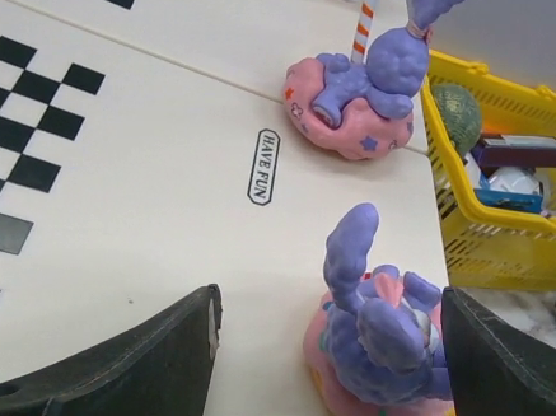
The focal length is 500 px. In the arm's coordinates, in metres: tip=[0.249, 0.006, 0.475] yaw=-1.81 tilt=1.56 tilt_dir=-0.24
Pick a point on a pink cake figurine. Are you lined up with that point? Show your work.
Pink cake figurine: at (374, 342)
Where the gripper would land, going straight down: (302, 327)
Gap right in the picture: about -0.006 m (measured in the arm's xy plane; from this camera angle, the point appears right of the landing spot)
Gap up in the picture: about -0.032 m
Picture right, in the arm's axes = (cos(yaw), sin(yaw)) = (cos(-1.81), sin(-1.81)) = (-0.237, -0.972)
Picture up, in the arm's axes = (-sin(yaw), cos(yaw)) = (0.972, -0.237)
Move = gap right * picture right + gap up * picture up = -0.006 * (-0.237, -0.972) + (-0.032) * (0.972, -0.237) = (-0.030, 0.013) m
Target = tip + move = (0.249, 0.006) + (-0.030, 0.013) = (0.219, 0.019) m
Length of the move = sqrt((-0.030)^2 + 0.013^2) = 0.033 m
Lined up (within 0.02 m)? 0.033 >= 0.02, so no
